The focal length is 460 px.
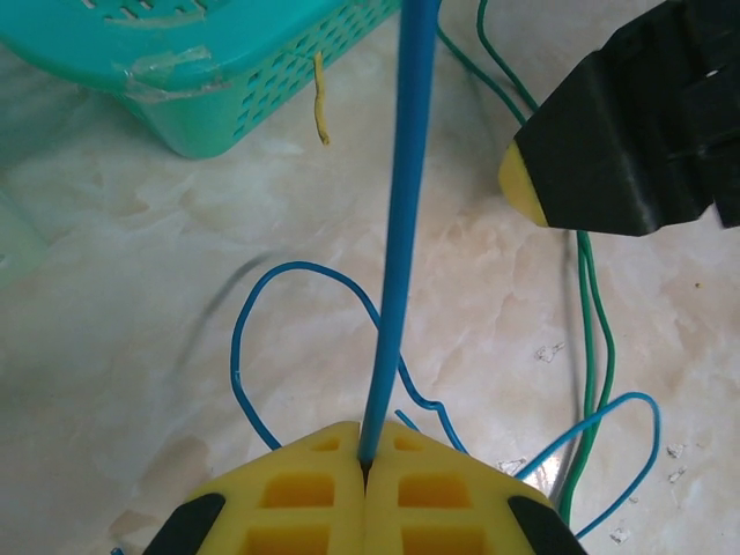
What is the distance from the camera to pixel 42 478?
0.151m

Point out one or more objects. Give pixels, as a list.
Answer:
- blue cable (393, 231)

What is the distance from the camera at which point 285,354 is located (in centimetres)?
17.8

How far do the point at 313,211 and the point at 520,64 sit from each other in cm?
14.6

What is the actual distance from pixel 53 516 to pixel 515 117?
0.257 m

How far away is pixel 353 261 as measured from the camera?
0.195m

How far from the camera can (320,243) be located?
194mm

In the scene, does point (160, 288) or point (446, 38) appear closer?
point (160, 288)

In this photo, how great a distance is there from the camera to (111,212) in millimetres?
180

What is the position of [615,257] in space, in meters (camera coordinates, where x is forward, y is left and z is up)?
(0.222, -0.125, 0.012)

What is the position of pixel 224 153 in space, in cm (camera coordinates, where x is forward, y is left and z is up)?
(19.6, 5.9, 5.5)

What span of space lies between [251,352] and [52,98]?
0.442ft

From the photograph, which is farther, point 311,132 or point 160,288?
point 311,132

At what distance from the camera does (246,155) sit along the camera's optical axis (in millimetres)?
198

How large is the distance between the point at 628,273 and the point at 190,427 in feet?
0.685

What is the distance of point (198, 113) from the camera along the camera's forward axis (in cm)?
14.4

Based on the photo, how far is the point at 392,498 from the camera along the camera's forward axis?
0.209 feet
